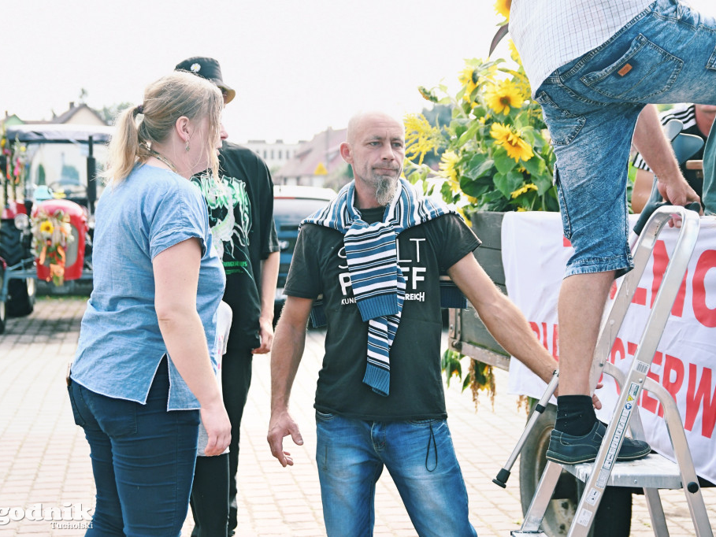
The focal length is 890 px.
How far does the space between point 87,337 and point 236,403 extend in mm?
1448

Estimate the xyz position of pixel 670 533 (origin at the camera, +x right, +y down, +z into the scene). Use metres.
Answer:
(1.64, 1.39, 4.67)

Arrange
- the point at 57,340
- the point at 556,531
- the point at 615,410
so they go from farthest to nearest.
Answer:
the point at 57,340, the point at 556,531, the point at 615,410

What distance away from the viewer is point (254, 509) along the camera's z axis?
5.08 meters

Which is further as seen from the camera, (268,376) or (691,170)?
(268,376)

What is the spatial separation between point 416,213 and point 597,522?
119 cm

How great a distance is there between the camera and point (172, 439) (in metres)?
2.51

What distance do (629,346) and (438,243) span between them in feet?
3.11

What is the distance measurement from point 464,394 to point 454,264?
224 inches

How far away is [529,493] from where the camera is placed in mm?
4050

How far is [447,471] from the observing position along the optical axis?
280 centimetres

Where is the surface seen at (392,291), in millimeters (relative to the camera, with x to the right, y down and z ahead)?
(110, 74, 2825)

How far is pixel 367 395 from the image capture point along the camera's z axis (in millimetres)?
2842

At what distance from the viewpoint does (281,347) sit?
3073 millimetres

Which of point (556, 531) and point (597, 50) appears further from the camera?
point (556, 531)

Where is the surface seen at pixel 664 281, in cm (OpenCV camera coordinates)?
(78, 3, 227)

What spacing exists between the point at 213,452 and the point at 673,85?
1587mm

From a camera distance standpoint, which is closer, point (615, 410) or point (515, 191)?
point (615, 410)

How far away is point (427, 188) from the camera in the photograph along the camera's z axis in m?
5.69

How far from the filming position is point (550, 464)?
2598 mm

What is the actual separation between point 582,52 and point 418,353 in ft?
3.52

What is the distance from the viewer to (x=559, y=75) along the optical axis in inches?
94.1

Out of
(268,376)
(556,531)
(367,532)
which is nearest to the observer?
(367,532)
